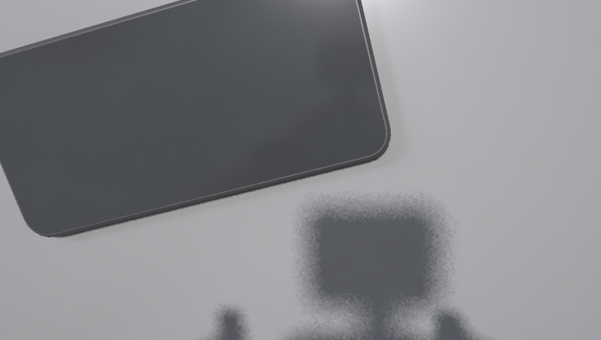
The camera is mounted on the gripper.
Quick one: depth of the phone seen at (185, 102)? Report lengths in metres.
It's roughly 0.182 metres from the lens.
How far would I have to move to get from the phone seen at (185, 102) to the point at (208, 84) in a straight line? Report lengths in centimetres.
I get 1.1 centimetres.
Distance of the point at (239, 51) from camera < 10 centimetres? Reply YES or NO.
NO
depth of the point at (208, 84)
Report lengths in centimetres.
Roughly 18.0 centimetres from the viewpoint.
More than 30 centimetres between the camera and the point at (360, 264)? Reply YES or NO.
NO
